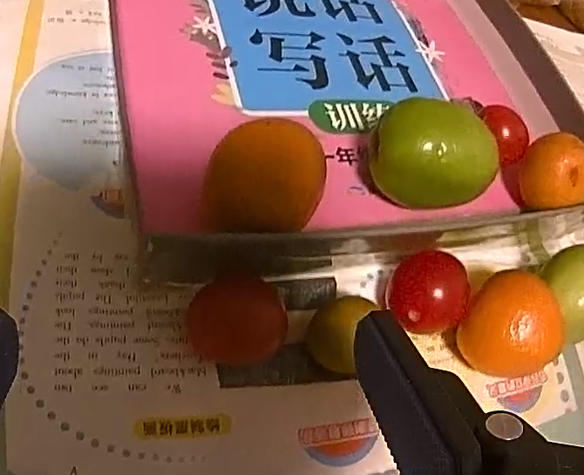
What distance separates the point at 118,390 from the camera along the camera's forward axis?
0.518ft

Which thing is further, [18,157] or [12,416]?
[18,157]

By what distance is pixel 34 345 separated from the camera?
154mm

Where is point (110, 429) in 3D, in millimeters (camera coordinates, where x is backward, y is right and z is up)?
(-151, -53, -60)

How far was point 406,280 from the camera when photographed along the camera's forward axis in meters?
0.186

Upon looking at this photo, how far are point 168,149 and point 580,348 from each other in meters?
0.206

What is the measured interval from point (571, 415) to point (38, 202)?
237 millimetres

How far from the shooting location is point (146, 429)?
0.509 feet

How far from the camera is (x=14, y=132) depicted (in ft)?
0.617

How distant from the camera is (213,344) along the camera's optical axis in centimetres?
16.0

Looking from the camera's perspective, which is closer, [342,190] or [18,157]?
[18,157]

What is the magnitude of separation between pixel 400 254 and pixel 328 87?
88 mm

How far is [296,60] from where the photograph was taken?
241mm

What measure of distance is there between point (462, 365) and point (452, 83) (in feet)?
0.487

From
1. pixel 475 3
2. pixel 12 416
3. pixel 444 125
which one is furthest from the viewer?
pixel 475 3

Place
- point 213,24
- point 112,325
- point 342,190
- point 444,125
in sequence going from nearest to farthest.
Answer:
point 112,325 → point 444,125 → point 342,190 → point 213,24

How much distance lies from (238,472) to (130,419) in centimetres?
3.8

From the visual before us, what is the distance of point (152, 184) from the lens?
0.187 metres

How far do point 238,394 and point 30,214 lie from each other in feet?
0.315

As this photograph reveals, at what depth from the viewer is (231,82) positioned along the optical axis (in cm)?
22.3

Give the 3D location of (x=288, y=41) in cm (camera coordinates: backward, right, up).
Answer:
(-24.6, 0.0, 9.3)

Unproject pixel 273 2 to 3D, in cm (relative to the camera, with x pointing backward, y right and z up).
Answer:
(-26.0, -0.7, 12.1)
